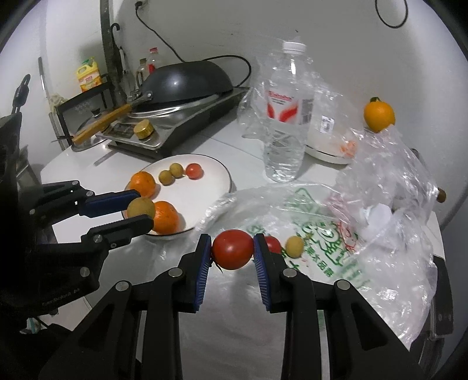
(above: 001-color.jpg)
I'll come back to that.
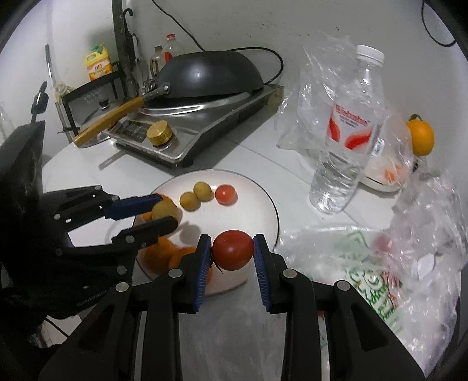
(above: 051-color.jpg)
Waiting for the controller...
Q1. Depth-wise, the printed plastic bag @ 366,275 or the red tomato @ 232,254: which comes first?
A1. The red tomato

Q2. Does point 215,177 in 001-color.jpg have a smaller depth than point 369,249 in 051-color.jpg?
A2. Nope

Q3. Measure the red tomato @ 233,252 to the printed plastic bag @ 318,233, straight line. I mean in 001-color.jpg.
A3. 6.6in

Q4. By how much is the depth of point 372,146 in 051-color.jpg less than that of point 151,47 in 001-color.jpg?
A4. 17.8in

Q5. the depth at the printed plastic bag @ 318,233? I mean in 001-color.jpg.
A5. 8.7in

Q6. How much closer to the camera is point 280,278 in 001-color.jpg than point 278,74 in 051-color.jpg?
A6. 14.8in

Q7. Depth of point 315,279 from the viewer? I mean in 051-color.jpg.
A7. 6.7in

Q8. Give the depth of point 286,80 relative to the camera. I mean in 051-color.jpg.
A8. 18.1in

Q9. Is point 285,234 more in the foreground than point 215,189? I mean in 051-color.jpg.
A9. Yep

